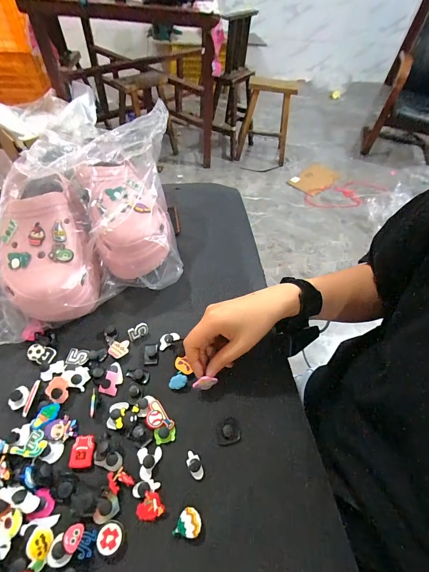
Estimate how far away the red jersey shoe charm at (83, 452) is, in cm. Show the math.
Endpoints: (85, 435), (79, 469)
Real span ≈ 3.6 cm
Apparent span = √((85 - 79)² + (469 - 435)²) = 35 px
Focal length ≈ 270 px
Depth = focal length · real span / apparent span = 270 · 3.6 / 35 = 27.8 cm
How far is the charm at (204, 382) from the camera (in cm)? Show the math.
Endpoints: (193, 383), (216, 383)
Real span ≈ 2.8 cm
Apparent span = 216 - 193 = 23 px
Depth = focal length · real span / apparent span = 270 · 2.8 / 23 = 32.9 cm
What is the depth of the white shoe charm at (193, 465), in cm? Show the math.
Endpoints: (189, 450), (200, 480)
Real span ≈ 3.3 cm
Apparent span = √((200 - 189)² + (480 - 450)²) = 32 px
Depth = focal length · real span / apparent span = 270 · 3.3 / 32 = 27.8 cm
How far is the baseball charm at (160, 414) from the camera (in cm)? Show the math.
Endpoints: (153, 398), (153, 430)
Real span ≈ 3.6 cm
Apparent span = 430 - 398 = 32 px
Depth = focal length · real span / apparent span = 270 · 3.6 / 32 = 30.4 cm
